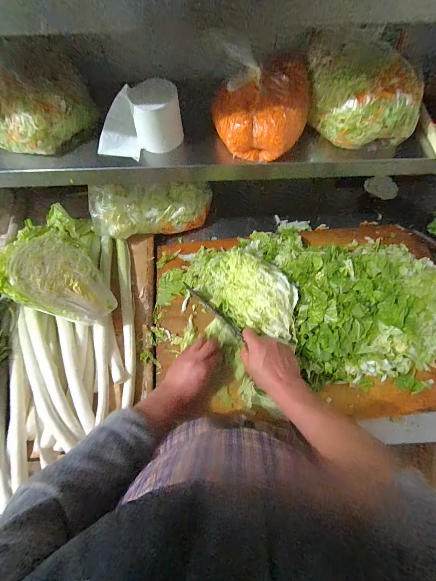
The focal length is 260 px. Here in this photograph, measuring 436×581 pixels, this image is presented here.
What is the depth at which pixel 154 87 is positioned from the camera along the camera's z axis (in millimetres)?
462

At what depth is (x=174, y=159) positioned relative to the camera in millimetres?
601

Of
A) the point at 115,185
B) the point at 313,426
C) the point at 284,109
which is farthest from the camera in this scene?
the point at 115,185

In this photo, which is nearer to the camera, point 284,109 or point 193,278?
point 284,109

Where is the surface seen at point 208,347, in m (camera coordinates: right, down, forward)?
(-0.019, 0.114, 0.522)

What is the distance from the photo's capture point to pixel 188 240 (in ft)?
2.560

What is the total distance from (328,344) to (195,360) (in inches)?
10.62

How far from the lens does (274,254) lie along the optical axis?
0.631 metres

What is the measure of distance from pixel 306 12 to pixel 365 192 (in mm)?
492

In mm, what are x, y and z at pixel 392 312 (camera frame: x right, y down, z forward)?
(365, 45, 544)

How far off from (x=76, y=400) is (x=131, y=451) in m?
0.213

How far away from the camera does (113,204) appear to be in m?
0.628

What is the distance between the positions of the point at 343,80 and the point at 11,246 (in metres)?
0.688

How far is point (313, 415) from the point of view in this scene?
0.393 metres

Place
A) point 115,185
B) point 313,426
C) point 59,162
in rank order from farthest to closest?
point 115,185
point 59,162
point 313,426

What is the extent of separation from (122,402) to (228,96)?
2.098 feet

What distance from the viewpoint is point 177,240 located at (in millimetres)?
769

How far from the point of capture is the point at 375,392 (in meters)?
0.570

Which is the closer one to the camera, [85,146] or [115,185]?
[85,146]

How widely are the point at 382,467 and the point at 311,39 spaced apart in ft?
2.386

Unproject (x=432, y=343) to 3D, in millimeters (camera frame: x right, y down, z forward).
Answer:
(485, 119, 588)

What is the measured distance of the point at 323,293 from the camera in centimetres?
53.4
